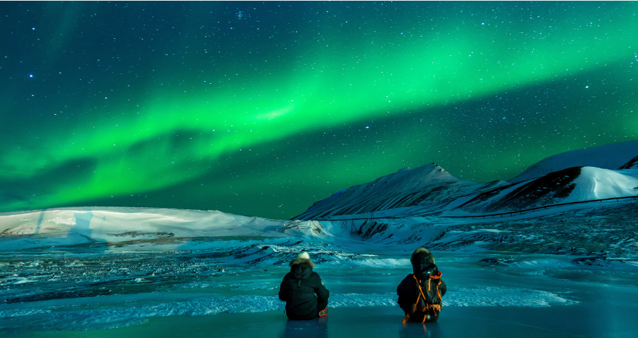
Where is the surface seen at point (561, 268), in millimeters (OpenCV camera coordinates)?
(11887, 4868, 17797)

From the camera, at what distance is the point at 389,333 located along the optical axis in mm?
5617

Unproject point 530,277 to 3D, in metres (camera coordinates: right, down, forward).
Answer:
(8.17, 4.21, 14.08)

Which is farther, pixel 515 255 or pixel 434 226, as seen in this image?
pixel 434 226

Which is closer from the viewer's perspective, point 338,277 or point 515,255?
point 338,277

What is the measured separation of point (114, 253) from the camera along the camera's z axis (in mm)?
35312

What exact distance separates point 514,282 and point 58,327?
13.0 meters

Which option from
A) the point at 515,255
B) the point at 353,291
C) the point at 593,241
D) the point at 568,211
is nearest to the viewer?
the point at 353,291

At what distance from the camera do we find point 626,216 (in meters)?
38.8

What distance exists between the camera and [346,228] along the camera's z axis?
78.2 meters

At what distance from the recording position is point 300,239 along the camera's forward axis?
5391cm

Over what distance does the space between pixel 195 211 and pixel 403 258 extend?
63395 millimetres

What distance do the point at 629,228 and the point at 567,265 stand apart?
20488 millimetres

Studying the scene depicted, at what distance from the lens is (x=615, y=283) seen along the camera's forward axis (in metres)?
12.2

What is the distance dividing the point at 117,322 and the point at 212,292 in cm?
388

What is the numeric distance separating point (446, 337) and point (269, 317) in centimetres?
331

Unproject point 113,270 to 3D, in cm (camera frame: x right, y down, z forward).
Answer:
(-1058, 521, 1869)

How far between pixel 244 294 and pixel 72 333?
4576 mm

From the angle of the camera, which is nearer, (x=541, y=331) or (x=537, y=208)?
(x=541, y=331)

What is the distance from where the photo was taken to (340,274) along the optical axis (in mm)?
15781

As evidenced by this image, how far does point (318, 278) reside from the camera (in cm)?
623

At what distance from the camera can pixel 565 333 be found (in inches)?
222

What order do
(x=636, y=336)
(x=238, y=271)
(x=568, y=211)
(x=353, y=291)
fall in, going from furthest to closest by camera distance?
(x=568, y=211) → (x=238, y=271) → (x=353, y=291) → (x=636, y=336)
